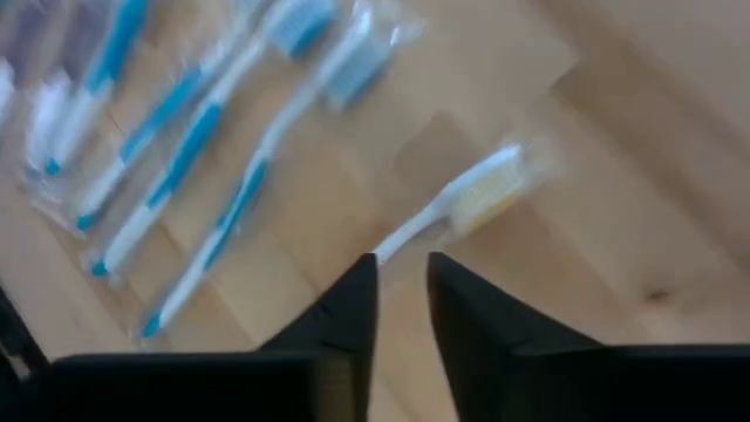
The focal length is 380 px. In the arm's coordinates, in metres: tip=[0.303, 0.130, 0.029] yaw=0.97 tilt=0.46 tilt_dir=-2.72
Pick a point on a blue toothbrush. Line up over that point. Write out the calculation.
Blue toothbrush: at (355, 60)
Going straight down, the gripper lands at: (441, 244)
Gap right in the image ≈ -0.033 m
Gap up in the image ≈ 0.069 m
Image right, in the arm's axes = (cos(yaw), sin(yaw)) = (cos(0.97), sin(0.97)) = (0.565, 0.825)
Image up, in the arm's axes = (-sin(yaw), cos(yaw)) = (-0.825, 0.565)
Move = gap right × image right + gap up × image up = -0.033 × (0.565, 0.825) + 0.069 × (-0.825, 0.565) = (-0.076, 0.012) m
Target = tip + move = (0.303, 0.130) + (-0.076, 0.012) = (0.227, 0.142) m
Distance to move = √((-0.076)² + 0.012²) = 0.077 m
Lined up before the move (within 0.02 m)? 0.077 ≥ 0.02, so no
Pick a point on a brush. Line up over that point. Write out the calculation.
Brush: at (91, 97)
Going straight down, the gripper lands at: (441, 244)
Gap right in the image ≈ -0.176 m
Gap up in the image ≈ 0.064 m
Image right, in the arm's axes = (cos(yaw), sin(yaw)) = (cos(0.97), sin(0.97)) = (0.565, 0.825)
Image up, in the arm's axes = (-sin(yaw), cos(yaw)) = (-0.825, 0.565)
Move = gap right × image right + gap up × image up = -0.176 × (0.565, 0.825) + 0.064 × (-0.825, 0.565) = (-0.152, -0.109) m
Target = tip + move = (0.303, 0.130) + (-0.152, -0.109) = (0.151, 0.021) m
Distance to move = √((-0.152)² + (-0.109)²) = 0.187 m
Lined up before the move (within 0.02 m)? 0.187 ≥ 0.02, so no
